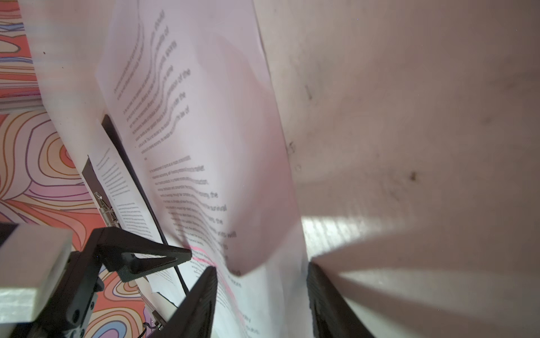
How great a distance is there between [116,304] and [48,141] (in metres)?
0.610

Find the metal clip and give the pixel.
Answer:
[105,208]

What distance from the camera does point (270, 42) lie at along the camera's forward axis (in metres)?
0.066

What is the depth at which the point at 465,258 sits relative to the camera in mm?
54

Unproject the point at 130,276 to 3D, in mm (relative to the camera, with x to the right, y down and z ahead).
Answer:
(-136, 106, 199)

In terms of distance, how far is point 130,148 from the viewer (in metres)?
0.206

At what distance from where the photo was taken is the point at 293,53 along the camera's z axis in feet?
0.206

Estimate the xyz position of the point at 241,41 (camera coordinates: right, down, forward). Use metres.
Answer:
(-0.007, -0.044, 0.070)

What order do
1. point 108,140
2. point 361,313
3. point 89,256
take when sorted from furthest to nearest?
point 108,140 → point 89,256 → point 361,313

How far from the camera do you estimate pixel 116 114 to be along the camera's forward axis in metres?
0.194

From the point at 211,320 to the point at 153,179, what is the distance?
15.1 cm

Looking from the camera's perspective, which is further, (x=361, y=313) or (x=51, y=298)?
(x=51, y=298)

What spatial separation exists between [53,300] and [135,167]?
0.410ft

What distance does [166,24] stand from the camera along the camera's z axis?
87 mm

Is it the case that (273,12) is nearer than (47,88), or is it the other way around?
(273,12)

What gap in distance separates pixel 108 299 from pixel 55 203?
0.376m

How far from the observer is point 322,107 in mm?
64

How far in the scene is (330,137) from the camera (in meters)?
0.066
